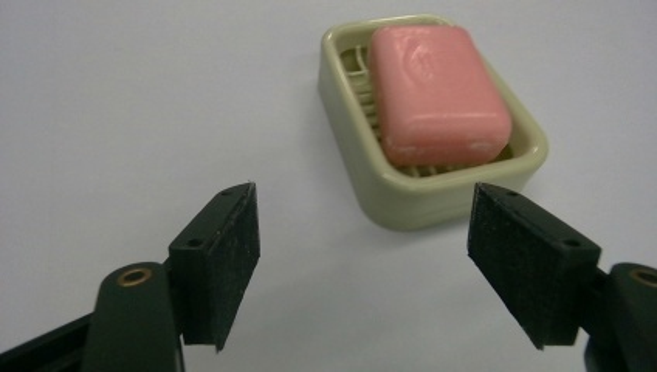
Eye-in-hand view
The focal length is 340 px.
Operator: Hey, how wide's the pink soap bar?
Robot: About 0.054 m, judging by the image.
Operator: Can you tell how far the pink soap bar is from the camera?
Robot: It's 0.142 m away.
